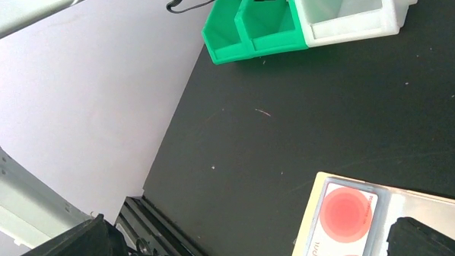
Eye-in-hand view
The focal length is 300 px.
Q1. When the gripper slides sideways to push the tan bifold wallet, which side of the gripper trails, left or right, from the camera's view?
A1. Left.

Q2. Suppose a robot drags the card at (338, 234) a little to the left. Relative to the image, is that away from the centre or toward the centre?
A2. Toward the centre.

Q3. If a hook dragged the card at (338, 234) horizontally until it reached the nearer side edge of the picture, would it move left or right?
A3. Right.

